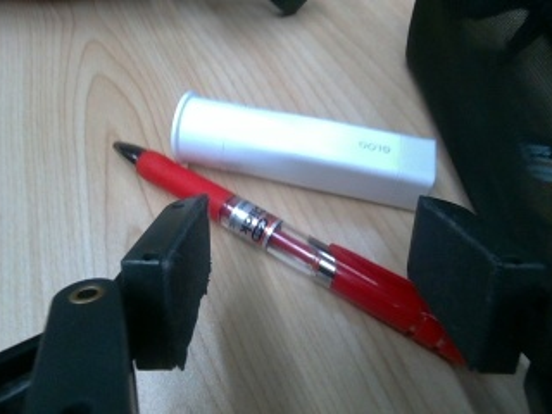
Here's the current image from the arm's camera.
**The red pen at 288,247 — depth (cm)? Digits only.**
12.1

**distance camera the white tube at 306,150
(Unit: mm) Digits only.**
125

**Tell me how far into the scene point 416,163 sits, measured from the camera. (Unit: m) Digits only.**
0.123

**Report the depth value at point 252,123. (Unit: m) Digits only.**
0.129

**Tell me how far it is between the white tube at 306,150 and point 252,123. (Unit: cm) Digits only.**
2.1

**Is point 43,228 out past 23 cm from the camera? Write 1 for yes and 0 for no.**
0

